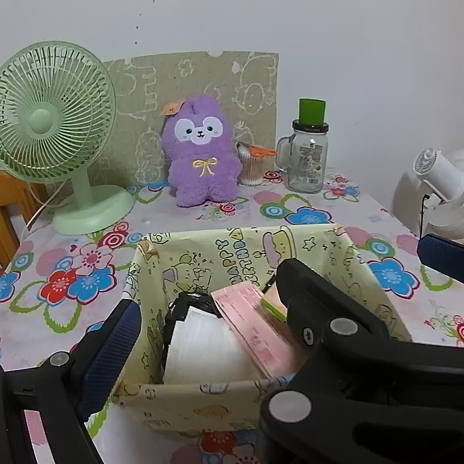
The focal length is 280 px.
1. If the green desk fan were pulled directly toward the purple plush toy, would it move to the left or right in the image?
Right
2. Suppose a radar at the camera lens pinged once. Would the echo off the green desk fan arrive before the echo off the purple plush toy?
Yes
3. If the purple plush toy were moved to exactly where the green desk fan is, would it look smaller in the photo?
No
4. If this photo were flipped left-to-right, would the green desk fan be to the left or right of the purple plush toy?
Right
